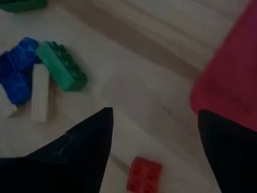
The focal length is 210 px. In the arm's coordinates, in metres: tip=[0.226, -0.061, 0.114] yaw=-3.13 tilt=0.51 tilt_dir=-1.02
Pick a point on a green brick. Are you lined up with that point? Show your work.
Green brick: pixel (60, 65)
Spot straight below the gripper: (179, 104)
Gap right in the picture ≈ -0.130 m
Gap up in the picture ≈ 0.044 m
Picture right, in the arm's axes = (cos(yaw), sin(yaw)) = (cos(-3.13), sin(-3.13)) = (-1.000, -0.012)
Picture up, in the arm's axes = (-sin(yaw), cos(yaw)) = (0.012, -1.000)
Move = gap right * picture right + gap up * picture up = -0.130 * (-1.000, -0.012) + 0.044 * (0.012, -1.000) = (0.131, -0.042) m
New position = tip + move = (0.226, -0.061) + (0.131, -0.042) = (0.357, -0.103) m
Distance to move = sqrt(0.131^2 + (-0.042)^2) = 0.138 m
Lined up (within 0.02 m)? 0.138 >= 0.02, so no
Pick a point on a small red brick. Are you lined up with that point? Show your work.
Small red brick: pixel (144, 174)
Spot straight below the gripper: (179, 104)
Gap right in the picture ≈ -0.036 m
Gap up in the picture ≈ -0.074 m
Picture right, in the arm's axes = (cos(yaw), sin(yaw)) = (cos(-3.13), sin(-3.13)) = (-1.000, -0.012)
Picture up, in the arm's axes = (-sin(yaw), cos(yaw)) = (0.012, -1.000)
Move = gap right * picture right + gap up * picture up = -0.036 * (-1.000, -0.012) + (-0.074) * (0.012, -1.000) = (0.035, 0.074) m
New position = tip + move = (0.226, -0.061) + (0.035, 0.074) = (0.261, 0.013) m
Distance to move = sqrt(0.035^2 + 0.074^2) = 0.082 m
Lined up (within 0.02 m)? 0.082 >= 0.02, so no
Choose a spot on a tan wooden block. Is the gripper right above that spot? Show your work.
Tan wooden block: pixel (40, 92)
Spot straight below the gripper: (179, 104)
Gap right in the picture ≈ -0.172 m
Gap up in the picture ≈ 0.014 m
Picture right, in the arm's axes = (cos(yaw), sin(yaw)) = (cos(-3.13), sin(-3.13)) = (-1.000, -0.012)
Picture up, in the arm's axes = (-sin(yaw), cos(yaw)) = (0.012, -1.000)
Move = gap right * picture right + gap up * picture up = -0.172 * (-1.000, -0.012) + 0.014 * (0.012, -1.000) = (0.172, -0.012) m
New position = tip + move = (0.226, -0.061) + (0.172, -0.012) = (0.398, -0.073) m
Distance to move = sqrt(0.172^2 + (-0.012)^2) = 0.172 m
Lined up (within 0.02 m)? 0.172 >= 0.02, so no
